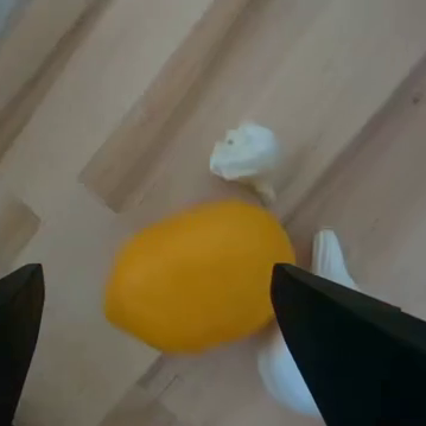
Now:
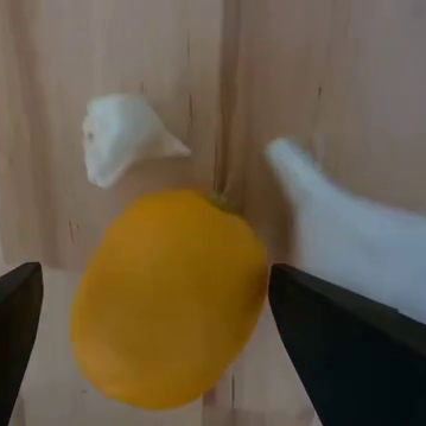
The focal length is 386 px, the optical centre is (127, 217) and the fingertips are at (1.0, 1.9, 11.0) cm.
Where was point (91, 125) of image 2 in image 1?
[236, 136]
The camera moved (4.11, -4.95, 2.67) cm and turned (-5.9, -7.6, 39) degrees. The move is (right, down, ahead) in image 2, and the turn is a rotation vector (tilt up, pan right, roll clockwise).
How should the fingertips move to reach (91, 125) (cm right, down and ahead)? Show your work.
Match in image 1: (236, 136)
Lens distortion: small
Corrected for the turn = (236, 136) rotated by (5.9, 7.6, -39) degrees = (199, 20)
Disparity in x = 199 − 91 = 108 px
Pixels from centre = 199 − 127 = 72 px
Depth = (focal length × move right − pixels from centre × move ahead) ÷ disparity = (386 × 4.11 − 72 × 2.67) ÷ 108 = (1586.46 − 192.24) ÷ 108 = 1394.22 ÷ 108 = 12.9 cm
Right of the camera = (x − centre x) × depth ÷ focal length = (91 − 127) × 12.9 ÷ 386 = -1.2 cm
Down from the camera = (y − centre y) × depth ÷ focal length = (125 − 217) × 12.9 ÷ 386 = -3.1 cm
From the fingertips = (right, down, depth) − fingertips = (-1.2, -3.1, 12.9) − (1.0, 1.9, 11.0) = (-2.2, -5.0, 1.9) cm
If I closed now, would that point be between the fingertips? no
